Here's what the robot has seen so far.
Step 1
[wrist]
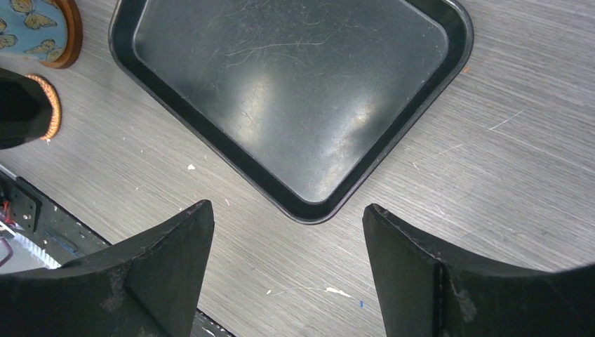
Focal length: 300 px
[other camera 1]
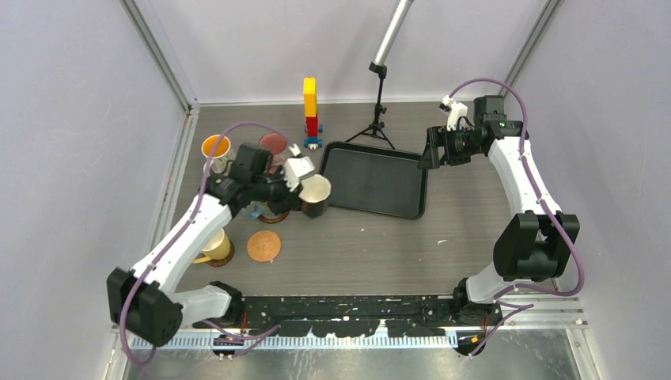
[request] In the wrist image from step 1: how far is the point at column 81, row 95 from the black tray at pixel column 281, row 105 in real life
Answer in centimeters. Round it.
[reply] 31 cm
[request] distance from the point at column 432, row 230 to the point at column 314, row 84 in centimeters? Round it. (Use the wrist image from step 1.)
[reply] 19 cm
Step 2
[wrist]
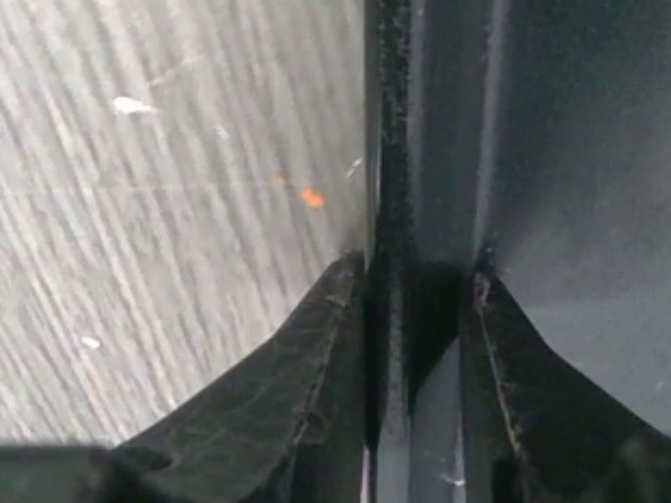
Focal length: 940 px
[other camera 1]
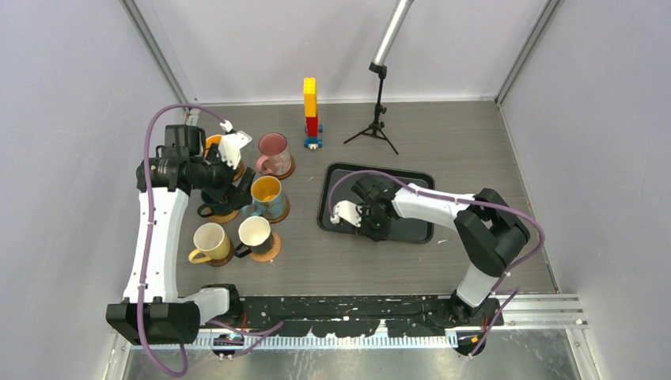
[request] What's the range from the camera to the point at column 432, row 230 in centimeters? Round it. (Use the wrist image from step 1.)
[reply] 29 cm
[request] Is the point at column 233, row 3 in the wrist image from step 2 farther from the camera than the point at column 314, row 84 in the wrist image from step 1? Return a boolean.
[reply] false
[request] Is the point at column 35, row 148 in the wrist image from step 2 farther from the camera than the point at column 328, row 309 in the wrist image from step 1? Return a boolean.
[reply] false
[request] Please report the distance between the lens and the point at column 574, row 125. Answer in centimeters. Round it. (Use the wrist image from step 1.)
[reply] 24 cm
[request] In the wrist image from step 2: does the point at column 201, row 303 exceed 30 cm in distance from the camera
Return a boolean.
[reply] false
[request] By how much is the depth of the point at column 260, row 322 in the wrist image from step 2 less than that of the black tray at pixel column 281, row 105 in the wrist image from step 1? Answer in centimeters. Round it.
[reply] 16 cm
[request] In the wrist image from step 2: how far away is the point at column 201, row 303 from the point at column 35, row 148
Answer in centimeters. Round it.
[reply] 4 cm
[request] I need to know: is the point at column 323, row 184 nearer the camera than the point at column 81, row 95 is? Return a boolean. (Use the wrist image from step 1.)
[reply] true
